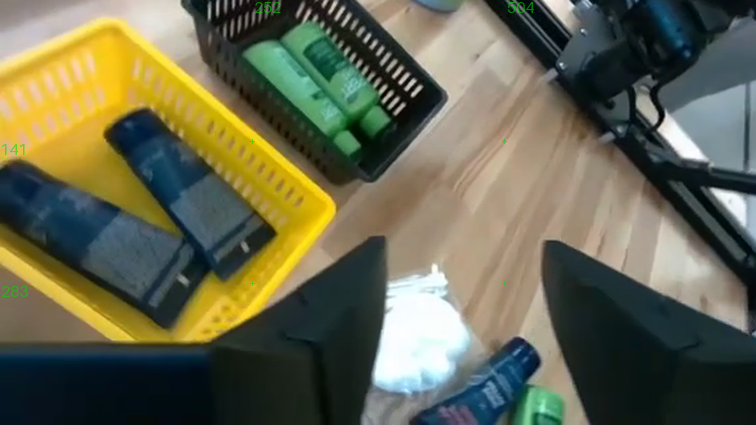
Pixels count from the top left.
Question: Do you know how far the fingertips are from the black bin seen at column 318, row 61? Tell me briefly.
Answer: Something like 252 mm.

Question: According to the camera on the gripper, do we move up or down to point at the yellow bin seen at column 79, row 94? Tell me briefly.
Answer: Up from the camera's view.

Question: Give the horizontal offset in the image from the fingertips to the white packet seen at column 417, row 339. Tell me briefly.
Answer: 16 mm left, roughly.

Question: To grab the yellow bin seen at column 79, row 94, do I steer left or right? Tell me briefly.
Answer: It's left for the yellow bin seen at column 79, row 94.

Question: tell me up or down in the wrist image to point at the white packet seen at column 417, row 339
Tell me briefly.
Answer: Move down in the image.

